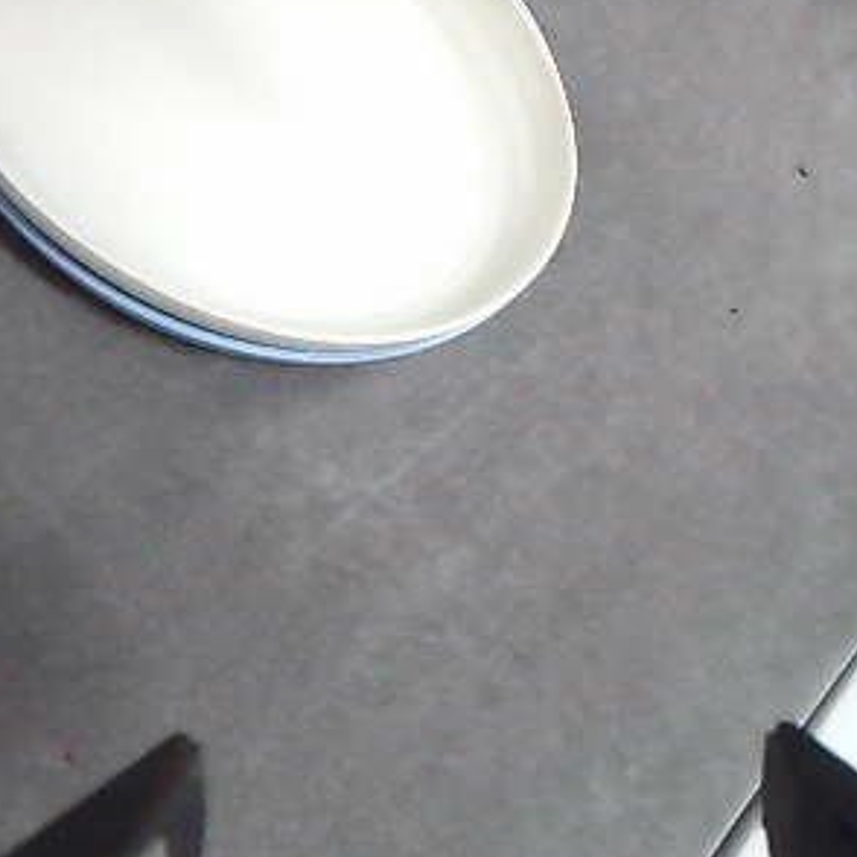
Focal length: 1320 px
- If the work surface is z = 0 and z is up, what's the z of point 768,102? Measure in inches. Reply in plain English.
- Point 768,102 is 0.0 in above the work surface.
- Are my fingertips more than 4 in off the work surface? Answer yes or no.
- yes
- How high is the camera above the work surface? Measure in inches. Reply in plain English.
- The camera is 13.4 in above the work surface.
